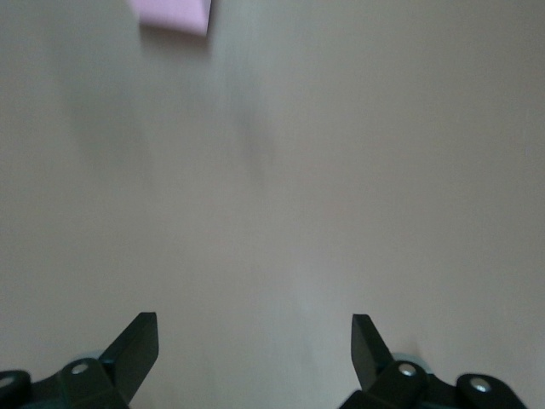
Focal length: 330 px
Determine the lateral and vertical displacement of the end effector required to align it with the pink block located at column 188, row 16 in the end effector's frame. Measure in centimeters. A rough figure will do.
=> 6 left, 20 up
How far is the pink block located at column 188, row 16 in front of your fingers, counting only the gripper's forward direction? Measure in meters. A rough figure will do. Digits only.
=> 0.11
